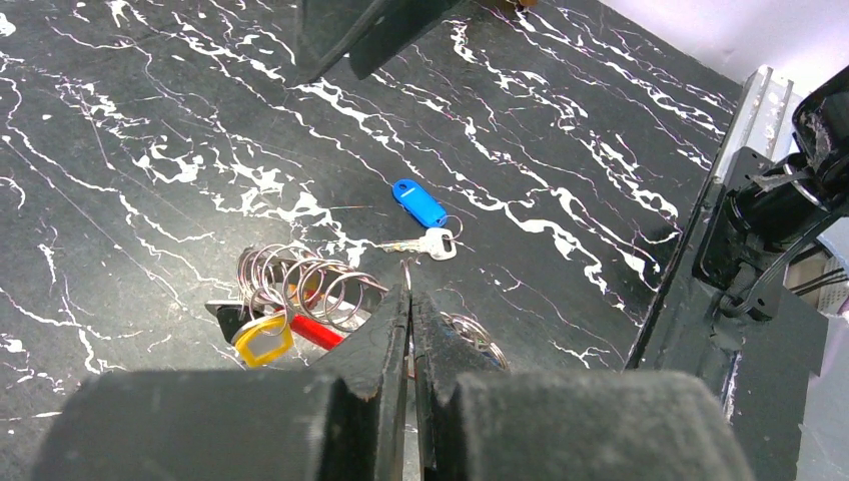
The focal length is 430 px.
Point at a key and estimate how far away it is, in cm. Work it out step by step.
Pixel: (435, 243)
Endpoints: (381, 244), (454, 244)
Apparent span = 454 - 381 = 73 px
True span ≈ 5.2 cm
Depth = focal length · true span / apparent span = 430 · 5.2 / 73 = 30.6 cm
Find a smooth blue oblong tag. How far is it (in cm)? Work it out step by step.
Pixel: (413, 199)
Endpoints: (397, 182), (442, 225)
Apparent span = √((442 - 397)² + (225 - 182)²) = 62 px
True span ≈ 4.8 cm
Depth = focal length · true span / apparent span = 430 · 4.8 / 62 = 33.3 cm
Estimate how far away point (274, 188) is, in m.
0.30
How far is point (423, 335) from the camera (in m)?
0.10
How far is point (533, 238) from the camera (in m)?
0.33
